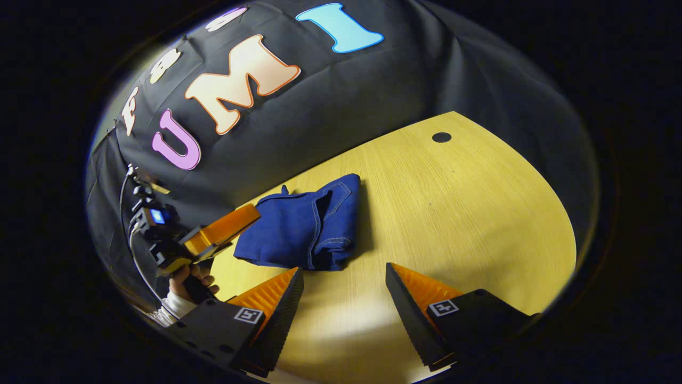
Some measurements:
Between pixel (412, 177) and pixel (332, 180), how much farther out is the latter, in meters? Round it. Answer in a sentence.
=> The extra depth of pixel (332, 180) over pixel (412, 177) is 0.17 metres.
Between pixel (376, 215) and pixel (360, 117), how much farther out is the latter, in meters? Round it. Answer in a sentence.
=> The extra depth of pixel (360, 117) over pixel (376, 215) is 0.16 metres.
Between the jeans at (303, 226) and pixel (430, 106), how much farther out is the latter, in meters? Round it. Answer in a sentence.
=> The extra depth of pixel (430, 106) over the jeans at (303, 226) is 0.11 metres.
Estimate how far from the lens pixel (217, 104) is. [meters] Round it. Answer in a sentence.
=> The depth at pixel (217, 104) is 0.40 metres.
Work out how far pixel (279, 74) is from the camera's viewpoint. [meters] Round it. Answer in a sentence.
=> The range from the camera to pixel (279, 74) is 0.38 metres.
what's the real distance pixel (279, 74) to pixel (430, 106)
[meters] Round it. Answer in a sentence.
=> distance from pixel (279, 74) to pixel (430, 106) is roughly 0.53 metres
